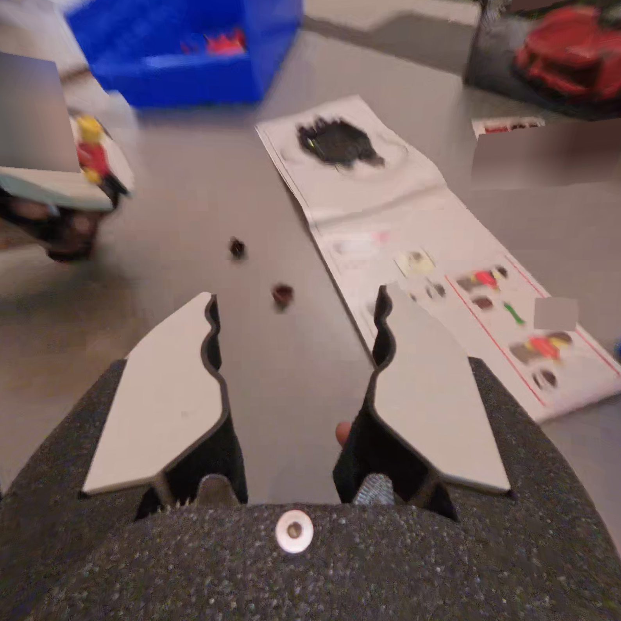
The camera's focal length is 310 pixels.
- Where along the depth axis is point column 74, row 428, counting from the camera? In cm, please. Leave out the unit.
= 6.8
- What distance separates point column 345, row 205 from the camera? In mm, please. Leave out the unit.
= 274
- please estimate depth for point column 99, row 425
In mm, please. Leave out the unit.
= 69
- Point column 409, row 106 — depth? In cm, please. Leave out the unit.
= 35.8
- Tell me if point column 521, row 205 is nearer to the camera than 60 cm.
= Yes
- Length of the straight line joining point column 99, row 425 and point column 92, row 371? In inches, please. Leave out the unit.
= 7.2
